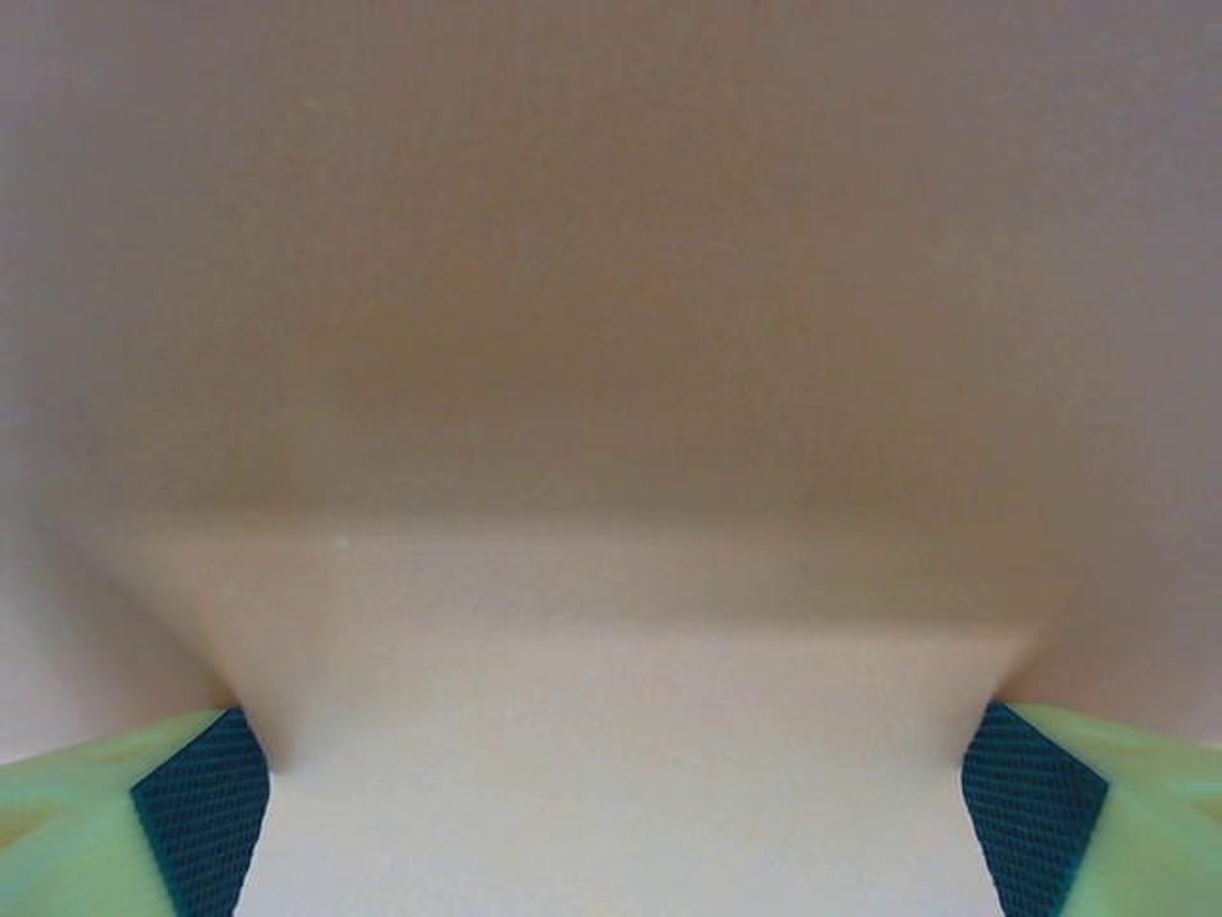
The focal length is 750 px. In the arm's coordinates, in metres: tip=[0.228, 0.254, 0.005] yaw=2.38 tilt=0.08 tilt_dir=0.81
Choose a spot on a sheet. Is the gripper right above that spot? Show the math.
Sheet: at (611, 383)
Going straight down, the gripper lands at: (613, 744)
Error right in the image ≈ 0.000 m
Error up in the image ≈ 0.050 m
Image right, in the arm's axes = (cos(yaw), sin(yaw)) = (cos(2.38), sin(2.38)) = (-0.724, 0.690)
Image up, in the arm's axes = (-sin(yaw), cos(yaw)) = (-0.690, -0.724)
Move = error right × image right + error up × image up = 0.000 × (-0.724, 0.690) + 0.050 × (-0.690, -0.724) = (-0.034, -0.036) m
Goal = tip + move = (0.228, 0.254) + (-0.034, -0.036) = (0.194, 0.218) m
Distance to move = √((-0.034)² + (-0.036)²) = 0.050 m
Lined up (within 0.02 m)? 0.050 ≥ 0.02, so no
